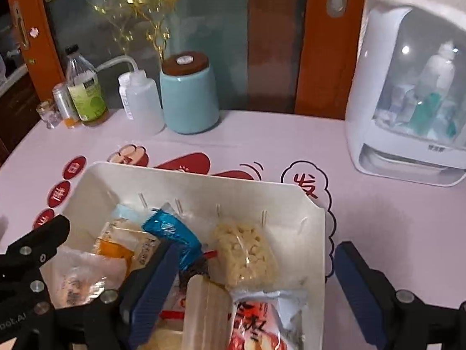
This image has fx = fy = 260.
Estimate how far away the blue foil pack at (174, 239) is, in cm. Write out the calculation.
True span ≈ 7.6 cm
Opposite edges: (153, 213), (195, 264)
Span in pixels = sqrt((195 - 153)^2 + (264 - 213)^2) = 66 px
Depth = focal length * true span / span in pixels = 260 * 7.6 / 66 = 29.9 cm
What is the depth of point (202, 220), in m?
0.347
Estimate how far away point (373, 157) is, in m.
0.384
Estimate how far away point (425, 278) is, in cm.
28.8
